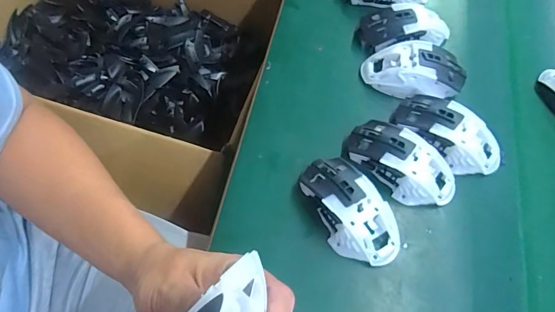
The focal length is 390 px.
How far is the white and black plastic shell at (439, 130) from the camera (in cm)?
42.3
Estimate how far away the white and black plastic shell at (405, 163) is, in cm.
40.8
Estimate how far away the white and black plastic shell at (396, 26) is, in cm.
49.7
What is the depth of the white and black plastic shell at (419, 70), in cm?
46.5
